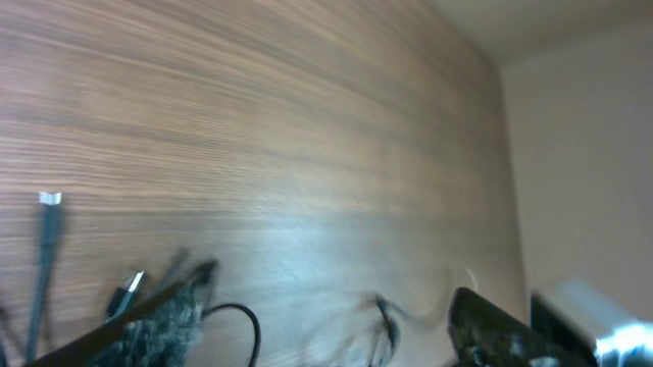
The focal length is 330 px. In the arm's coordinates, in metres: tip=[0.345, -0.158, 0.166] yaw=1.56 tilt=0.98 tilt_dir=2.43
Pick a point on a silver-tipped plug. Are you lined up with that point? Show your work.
Silver-tipped plug: pixel (129, 296)
Spot straight below the gripper: (140, 276)
Error right in the image ≈ -0.005 m
Error up in the image ≈ -0.013 m
Image right, in the arm's axes = (cos(yaw), sin(yaw)) = (cos(1.56), sin(1.56)) = (0.011, 1.000)
Image up, in the arm's axes = (-sin(yaw), cos(yaw)) = (-1.000, 0.011)
Move = error right · image right + error up · image up = -0.005 · (0.011, 1.000) + (-0.013) · (-1.000, 0.011) = (0.013, -0.005) m
Goal = tip + move = (0.345, -0.158) + (0.013, -0.005) = (0.358, -0.163) m
Distance to move = √(0.013² + (-0.005)²) = 0.014 m
Lined up (within 0.02 m)? 0.014 < 0.02, so yes
